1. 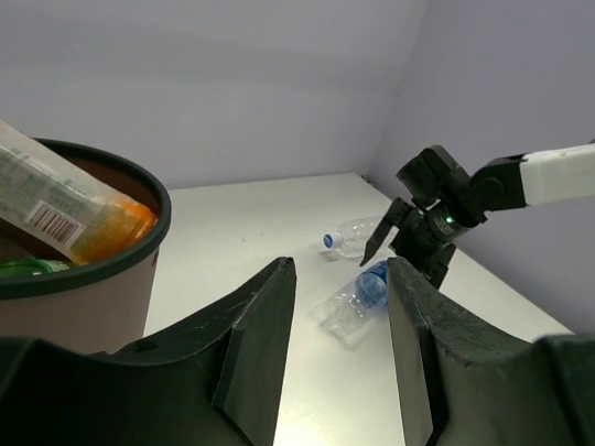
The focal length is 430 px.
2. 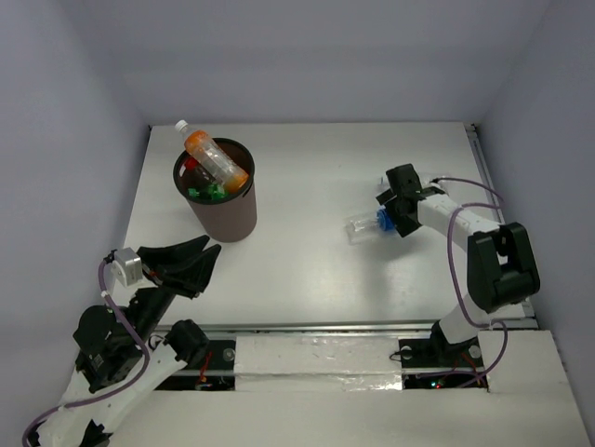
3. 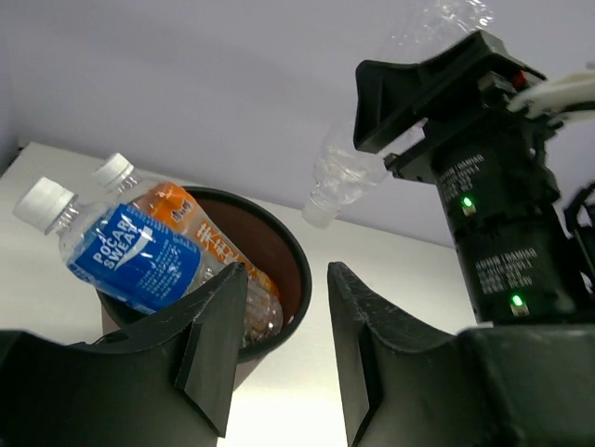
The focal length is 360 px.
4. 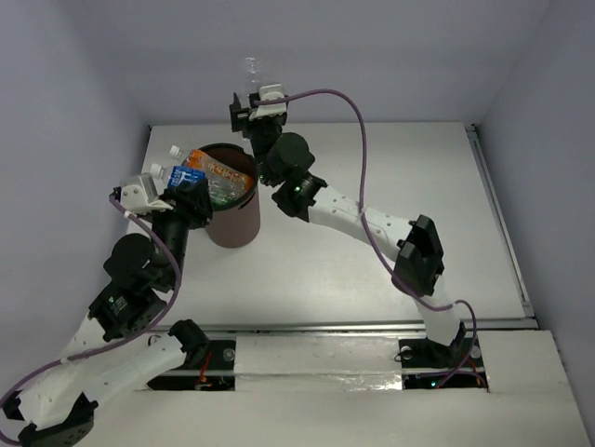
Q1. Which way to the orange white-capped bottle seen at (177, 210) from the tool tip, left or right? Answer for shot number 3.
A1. Left

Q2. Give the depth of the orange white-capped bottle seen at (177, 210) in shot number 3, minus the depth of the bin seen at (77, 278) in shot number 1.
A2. 5.3 cm

